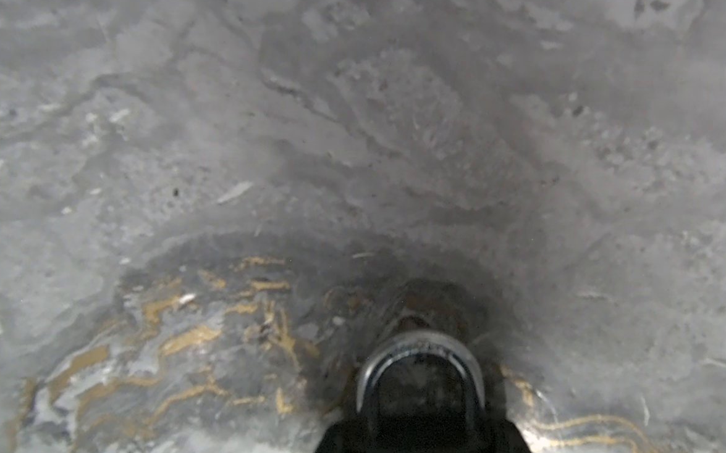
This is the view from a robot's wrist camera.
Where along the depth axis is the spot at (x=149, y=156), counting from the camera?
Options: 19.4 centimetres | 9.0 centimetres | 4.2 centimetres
9.0 centimetres
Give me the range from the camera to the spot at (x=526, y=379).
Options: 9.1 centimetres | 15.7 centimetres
9.1 centimetres
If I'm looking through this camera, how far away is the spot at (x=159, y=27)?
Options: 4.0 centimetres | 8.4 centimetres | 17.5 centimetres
8.4 centimetres
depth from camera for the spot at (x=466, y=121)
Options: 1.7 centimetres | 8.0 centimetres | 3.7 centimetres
8.0 centimetres
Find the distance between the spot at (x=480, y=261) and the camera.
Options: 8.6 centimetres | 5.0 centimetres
8.6 centimetres
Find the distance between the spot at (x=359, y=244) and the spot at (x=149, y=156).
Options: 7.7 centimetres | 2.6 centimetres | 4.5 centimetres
4.5 centimetres
